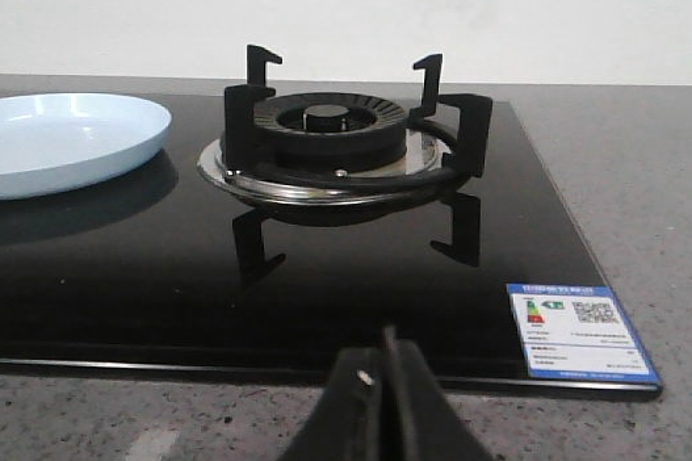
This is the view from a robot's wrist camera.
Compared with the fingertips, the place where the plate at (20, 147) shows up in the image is higher.
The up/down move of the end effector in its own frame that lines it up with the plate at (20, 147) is 4.3 centimeters down.
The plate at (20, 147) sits 42.8 centimeters from the gripper's fingertips.
